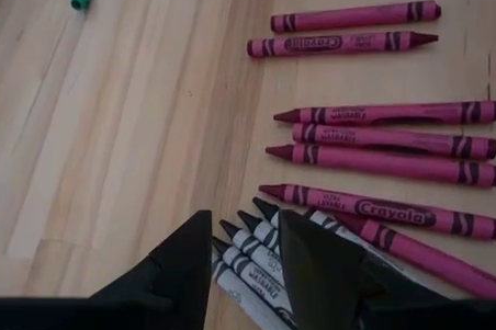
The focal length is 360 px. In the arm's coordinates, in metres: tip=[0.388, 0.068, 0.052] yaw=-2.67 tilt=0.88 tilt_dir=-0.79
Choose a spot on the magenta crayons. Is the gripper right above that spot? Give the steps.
Magenta crayons: at (382, 140)
Spot straight below the gripper: (285, 262)
Gap right in the image ≈ 0.048 m
Gap up in the image ≈ 0.046 m
Image right, in the arm's axes = (cos(yaw), sin(yaw)) = (cos(-2.67), sin(-2.67)) = (-0.891, -0.454)
Image up, in the arm's axes = (-sin(yaw), cos(yaw)) = (0.454, -0.891)
Move = gap right × image right + gap up × image up = 0.048 × (-0.891, -0.454) + 0.046 × (0.454, -0.891) = (-0.022, -0.063) m
Target = tip + move = (0.388, 0.068) + (-0.022, -0.063) = (0.366, 0.005) m
Distance to move = √((-0.022)² + (-0.063)²) = 0.067 m
Lined up (within 0.02 m)? 0.067 ≥ 0.02, so no
